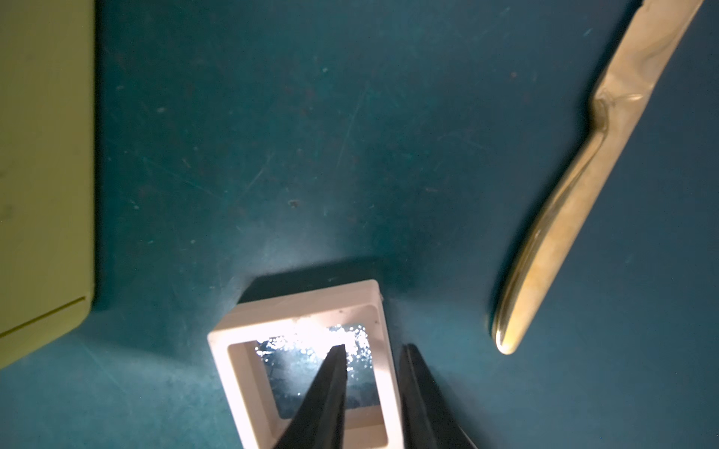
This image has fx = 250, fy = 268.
Any idea how far pixel (x=262, y=131) is from pixel (x=142, y=36), in centimeters? No need to be exact. Answer: Roughly 6 cm in a straight line.
Pixel (x=220, y=413) from pixel (x=491, y=162), distance, in centimeters? No need to be exact. Answer: They're about 18 cm apart.
Can you tell me which is farther away, pixel (x=220, y=413) or pixel (x=262, y=131)? Answer: Pixel (x=220, y=413) is the more distant one.
Estimate, in the real 3D scene, the distance from pixel (x=114, y=309) to pixel (x=379, y=250). I need it in centimeters. No need to be exact. Answer: Best guess: 13 cm.
Is it pixel (x=114, y=309) or pixel (x=240, y=18) that's farther from the camera? Answer: Probably pixel (x=114, y=309).
Can you tell how far pixel (x=491, y=162) is from the camera, in centimeters? No need to be exact. Answer: Its depth is about 11 cm.
